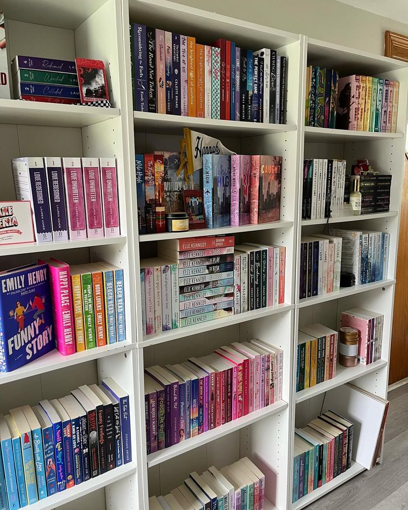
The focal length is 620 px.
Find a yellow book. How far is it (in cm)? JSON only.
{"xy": [77, 306], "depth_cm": 143.6}
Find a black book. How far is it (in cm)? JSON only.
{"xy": [99, 426], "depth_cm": 150.4}
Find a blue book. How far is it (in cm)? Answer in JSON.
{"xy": [36, 450], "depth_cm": 142.4}
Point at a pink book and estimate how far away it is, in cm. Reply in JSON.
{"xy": [62, 306], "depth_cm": 141.5}
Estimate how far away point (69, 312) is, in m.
1.42
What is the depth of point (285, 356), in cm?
183.5
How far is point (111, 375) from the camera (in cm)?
163.3
